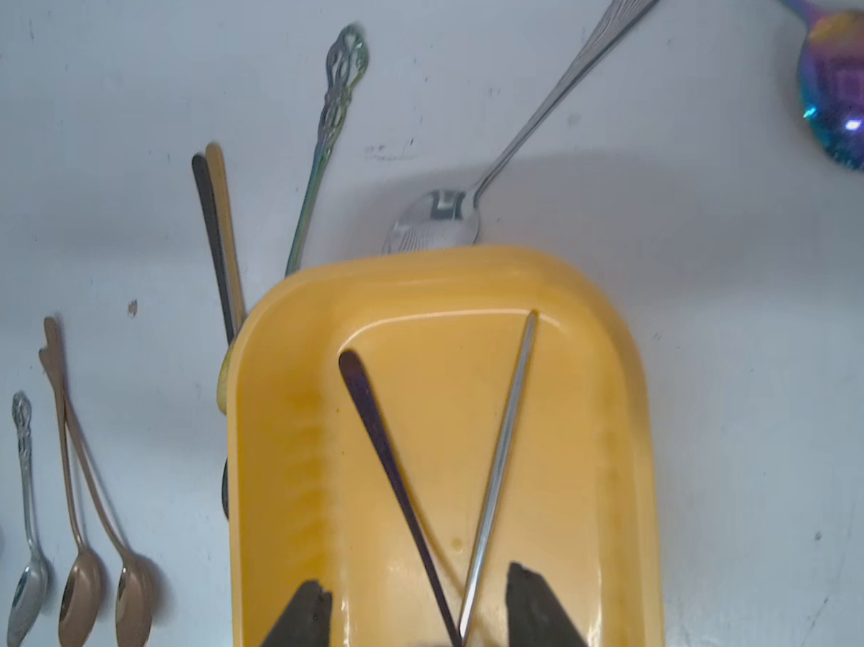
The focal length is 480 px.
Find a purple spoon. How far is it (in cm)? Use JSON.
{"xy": [391, 459], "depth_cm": 24.3}
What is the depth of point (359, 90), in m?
0.266
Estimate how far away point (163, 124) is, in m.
0.319
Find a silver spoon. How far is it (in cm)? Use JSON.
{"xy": [502, 451], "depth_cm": 22.4}
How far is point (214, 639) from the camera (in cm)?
28.7
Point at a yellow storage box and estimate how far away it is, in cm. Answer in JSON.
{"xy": [283, 435], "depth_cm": 23.0}
